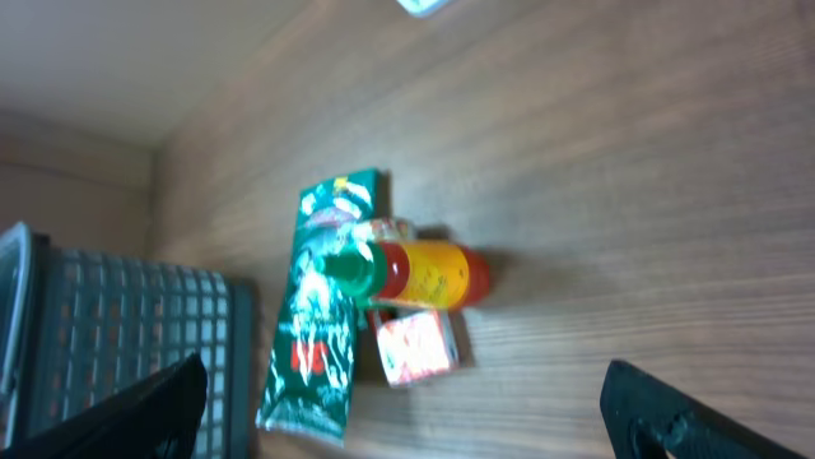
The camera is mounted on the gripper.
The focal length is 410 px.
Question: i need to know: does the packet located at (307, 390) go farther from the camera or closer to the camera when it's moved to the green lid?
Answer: closer

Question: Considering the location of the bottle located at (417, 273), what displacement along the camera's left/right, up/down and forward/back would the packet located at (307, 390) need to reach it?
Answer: right 112 millimetres, up 140 millimetres and back 137 millimetres

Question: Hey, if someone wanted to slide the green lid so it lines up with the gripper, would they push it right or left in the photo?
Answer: right

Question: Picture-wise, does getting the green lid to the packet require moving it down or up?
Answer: down

